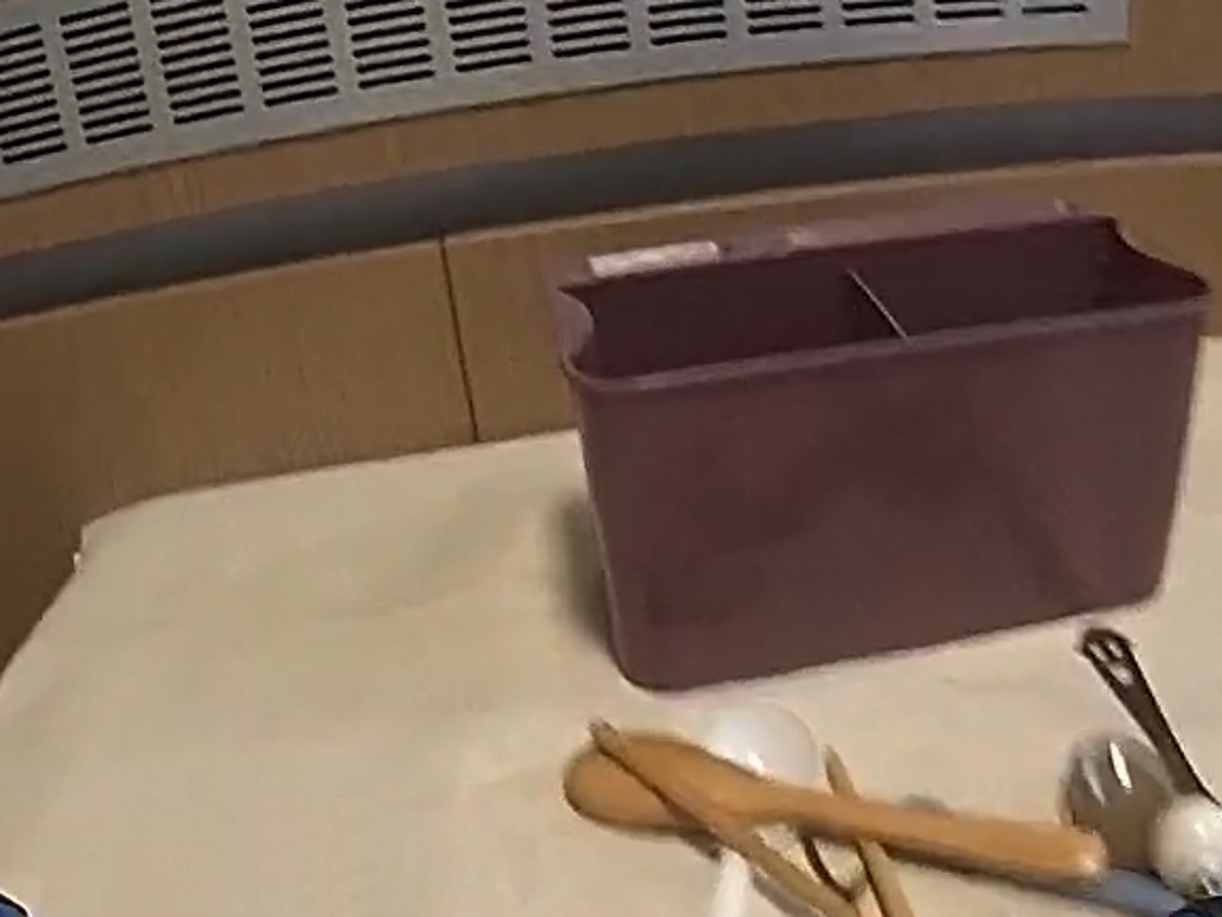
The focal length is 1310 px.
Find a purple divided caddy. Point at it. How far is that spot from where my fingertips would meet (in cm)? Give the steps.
Where the fingertips would meet: at (587, 850), depth ≈ 13.1 cm
Purple divided caddy: at (873, 430), depth ≈ 34.7 cm
Forward = object depth − fingertip depth = 34.7 − 13.1 = 21.6 cm
Right of the fingertips ≈ 7.7 cm
Down from the fingertips ≈ -5.6 cm
Distance = √(forward² + right² + down²) = √(21.6² + 7.7² + (-5.6)²) = 23.6 cm
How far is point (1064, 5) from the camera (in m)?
0.48
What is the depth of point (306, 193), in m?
0.50
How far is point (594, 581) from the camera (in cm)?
44.8
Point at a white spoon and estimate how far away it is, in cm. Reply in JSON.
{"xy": [755, 738], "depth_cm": 35.1}
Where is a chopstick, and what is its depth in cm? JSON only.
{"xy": [801, 890], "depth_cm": 29.9}
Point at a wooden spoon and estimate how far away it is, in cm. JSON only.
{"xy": [602, 795], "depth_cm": 34.4}
